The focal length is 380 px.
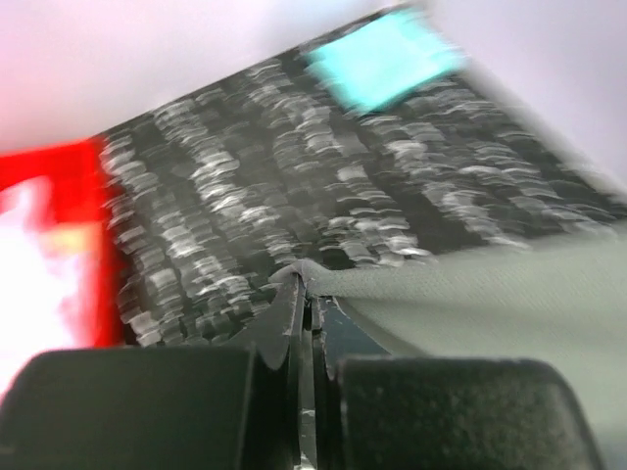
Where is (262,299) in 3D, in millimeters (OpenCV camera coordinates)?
(-82, 94, 591)

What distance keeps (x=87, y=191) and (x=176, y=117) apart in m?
0.22

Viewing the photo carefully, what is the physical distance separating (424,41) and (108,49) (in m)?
0.64

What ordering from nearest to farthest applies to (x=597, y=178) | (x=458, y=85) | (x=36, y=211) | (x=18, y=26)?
(x=18, y=26) < (x=36, y=211) < (x=597, y=178) < (x=458, y=85)

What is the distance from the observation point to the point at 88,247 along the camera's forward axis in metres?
0.56

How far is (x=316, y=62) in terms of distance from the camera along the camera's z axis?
0.82 meters

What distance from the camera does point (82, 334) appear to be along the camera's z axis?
1.610 feet

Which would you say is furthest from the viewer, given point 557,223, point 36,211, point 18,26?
point 557,223

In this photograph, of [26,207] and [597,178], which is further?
[597,178]

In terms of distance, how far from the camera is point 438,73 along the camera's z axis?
82.1 cm

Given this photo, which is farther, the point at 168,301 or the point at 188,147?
the point at 188,147

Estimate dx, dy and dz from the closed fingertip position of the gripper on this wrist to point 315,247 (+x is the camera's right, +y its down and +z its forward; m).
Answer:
(0.004, -0.005, 0.487)

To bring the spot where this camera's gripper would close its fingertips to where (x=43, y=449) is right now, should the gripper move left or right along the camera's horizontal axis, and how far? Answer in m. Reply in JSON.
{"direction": "left", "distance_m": 0.019}

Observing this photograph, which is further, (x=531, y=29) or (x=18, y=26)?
(x=531, y=29)

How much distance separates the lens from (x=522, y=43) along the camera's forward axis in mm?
753

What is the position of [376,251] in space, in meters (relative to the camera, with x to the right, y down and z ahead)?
(0.102, 0.021, 0.636)

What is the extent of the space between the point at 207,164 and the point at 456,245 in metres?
0.47

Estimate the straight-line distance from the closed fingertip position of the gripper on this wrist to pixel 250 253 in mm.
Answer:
489

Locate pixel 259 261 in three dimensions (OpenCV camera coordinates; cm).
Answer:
(-9.1, 3.8, 62.1)

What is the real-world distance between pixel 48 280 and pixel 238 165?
0.35 m

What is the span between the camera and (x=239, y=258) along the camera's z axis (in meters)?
0.62

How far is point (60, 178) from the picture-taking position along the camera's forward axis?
658mm

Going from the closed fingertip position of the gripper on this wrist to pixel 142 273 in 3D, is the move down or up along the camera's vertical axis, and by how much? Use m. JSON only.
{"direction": "down", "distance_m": 0.037}

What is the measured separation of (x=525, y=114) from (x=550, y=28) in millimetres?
155

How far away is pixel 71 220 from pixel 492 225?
72.2 cm

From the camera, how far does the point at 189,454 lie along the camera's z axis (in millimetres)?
39

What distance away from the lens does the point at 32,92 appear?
1.979 ft
